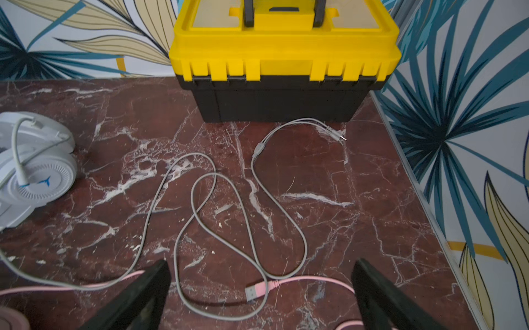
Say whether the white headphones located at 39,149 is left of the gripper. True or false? true
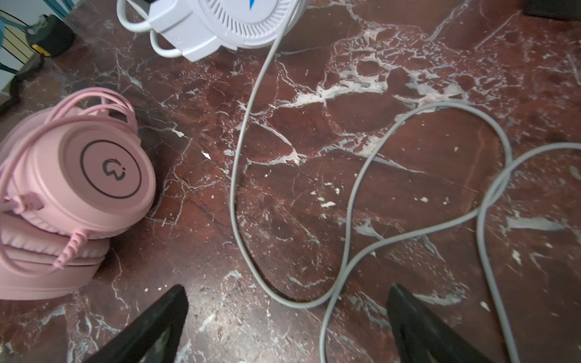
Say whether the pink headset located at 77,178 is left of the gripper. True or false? true
